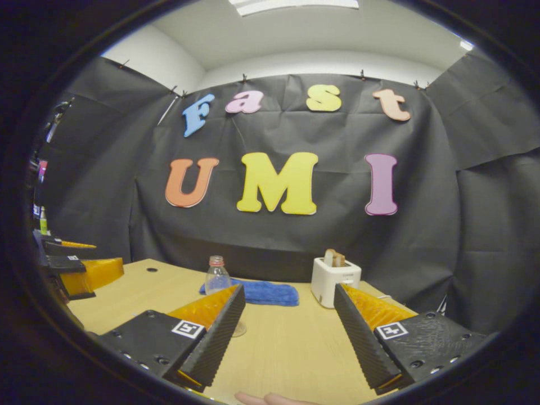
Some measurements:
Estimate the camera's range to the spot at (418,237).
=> 58 centimetres
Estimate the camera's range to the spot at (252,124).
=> 91 centimetres
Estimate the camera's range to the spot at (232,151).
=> 91 centimetres
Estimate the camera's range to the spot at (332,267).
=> 58 centimetres
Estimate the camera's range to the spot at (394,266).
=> 63 centimetres
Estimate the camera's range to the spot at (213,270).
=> 35 centimetres
